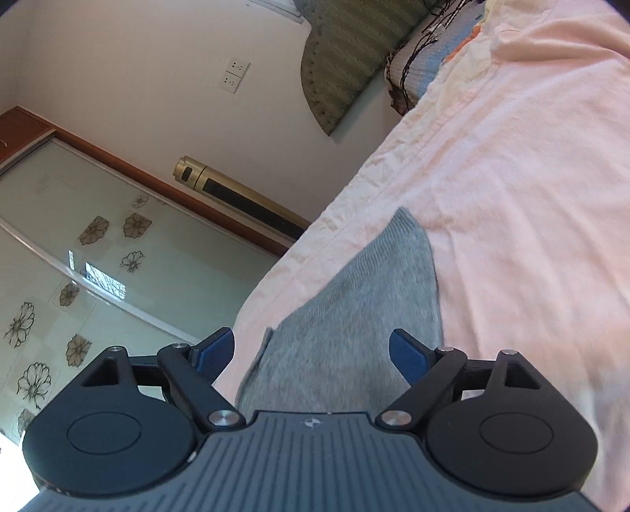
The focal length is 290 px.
> whats closer to the camera the sheet @ [532, 197] or the gold tower appliance @ [236, 193]
The sheet
> What's farther from the viewpoint: point [145, 146] or point [148, 374]?
Point [145, 146]
> How far does point [553, 314] lie from the point of view of this shot?
About 0.12 metres
> Is it more than 0.7 metres from the camera to point [167, 192]?
Yes
> How far does the sheet @ [532, 197] sit from point [333, 481]?
About 0.23 metres
